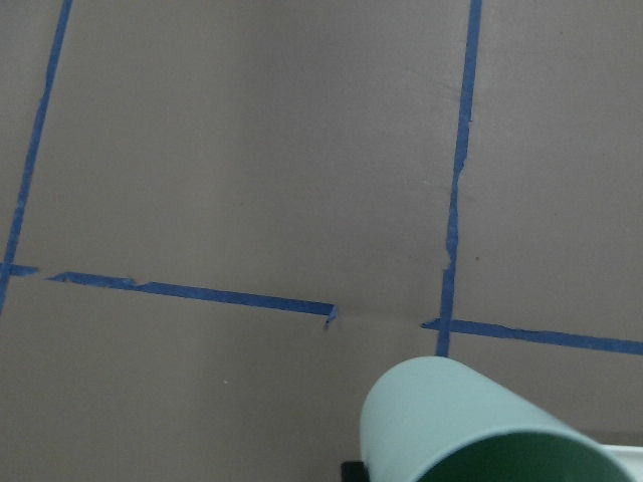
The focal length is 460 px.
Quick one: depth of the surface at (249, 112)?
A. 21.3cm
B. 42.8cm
B
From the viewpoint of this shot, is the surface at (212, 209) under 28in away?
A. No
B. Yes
B
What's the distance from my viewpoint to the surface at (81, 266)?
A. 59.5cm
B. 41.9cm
B
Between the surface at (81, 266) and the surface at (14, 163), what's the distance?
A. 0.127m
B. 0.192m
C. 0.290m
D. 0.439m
A
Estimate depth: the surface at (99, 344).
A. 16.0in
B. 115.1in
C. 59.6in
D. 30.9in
A
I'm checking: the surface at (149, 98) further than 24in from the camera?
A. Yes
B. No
B
